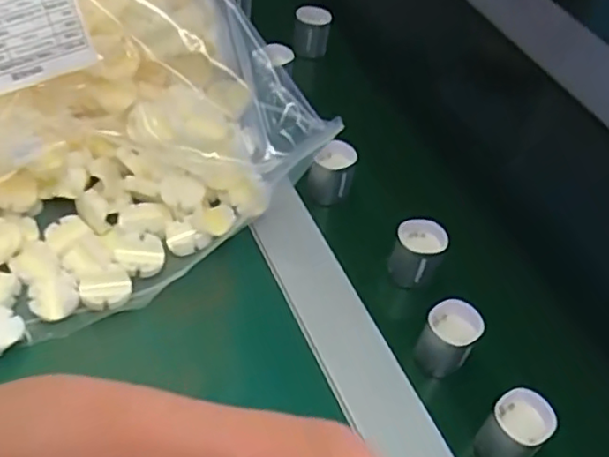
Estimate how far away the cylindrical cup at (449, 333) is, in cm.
36.5
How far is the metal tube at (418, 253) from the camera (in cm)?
40.8
